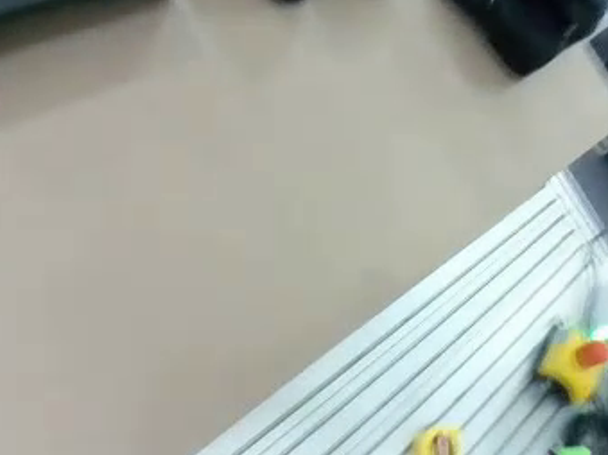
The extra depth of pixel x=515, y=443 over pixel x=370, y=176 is 140 millimetres.
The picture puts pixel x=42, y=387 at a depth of 431 millimetres.
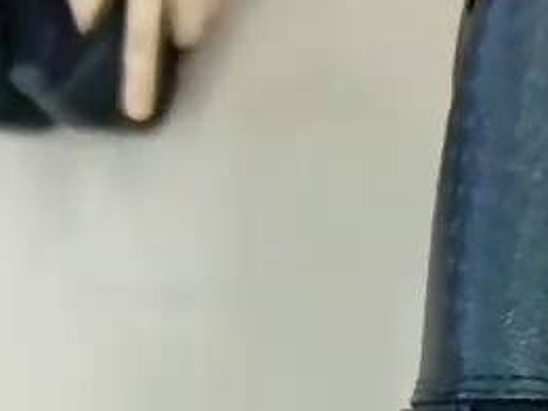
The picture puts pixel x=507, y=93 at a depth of 107 millimetres.
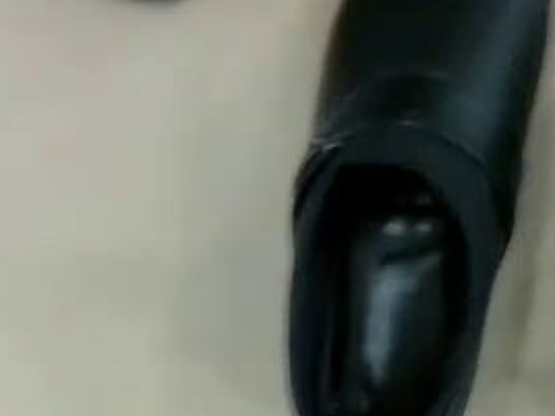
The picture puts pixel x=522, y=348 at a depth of 310 millimetres.
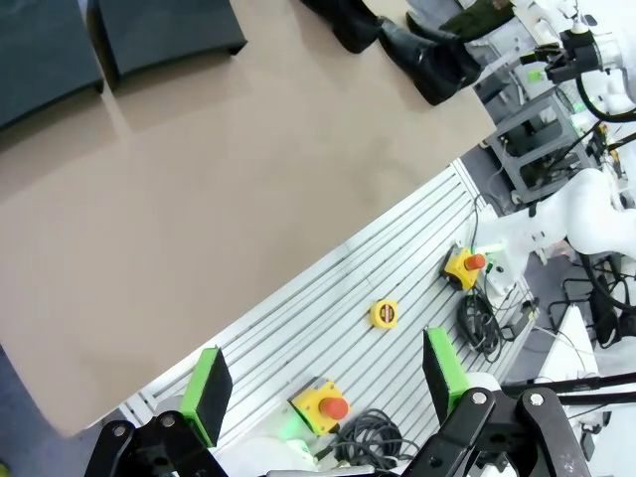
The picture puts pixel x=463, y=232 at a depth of 942 millimetres.
